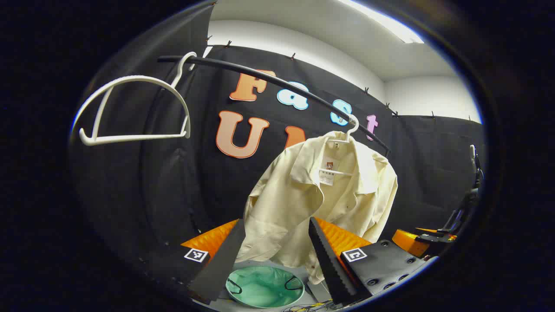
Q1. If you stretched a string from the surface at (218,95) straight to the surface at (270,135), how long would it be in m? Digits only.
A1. 0.476

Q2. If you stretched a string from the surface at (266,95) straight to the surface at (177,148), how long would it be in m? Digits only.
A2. 0.699

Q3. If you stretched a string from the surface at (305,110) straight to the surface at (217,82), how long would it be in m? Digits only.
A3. 0.654

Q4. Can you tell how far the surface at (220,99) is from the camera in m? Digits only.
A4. 0.780

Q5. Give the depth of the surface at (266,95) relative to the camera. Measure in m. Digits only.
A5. 0.828

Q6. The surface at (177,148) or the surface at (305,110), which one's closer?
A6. surface at (177,148)

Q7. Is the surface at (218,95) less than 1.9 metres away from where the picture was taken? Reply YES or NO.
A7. YES.

